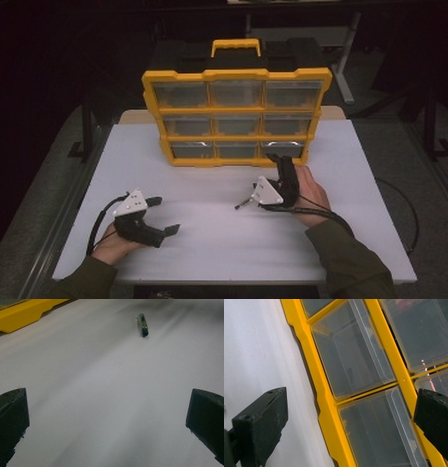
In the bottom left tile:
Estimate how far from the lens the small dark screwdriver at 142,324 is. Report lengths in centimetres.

Looks like 25 centimetres.

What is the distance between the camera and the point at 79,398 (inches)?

6 inches.

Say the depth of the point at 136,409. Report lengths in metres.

I'd estimate 0.16 metres.

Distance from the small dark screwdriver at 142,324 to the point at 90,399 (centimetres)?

Looks like 15 centimetres.

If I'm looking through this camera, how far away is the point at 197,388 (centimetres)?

About 19 centimetres from the camera.

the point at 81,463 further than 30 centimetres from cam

No.

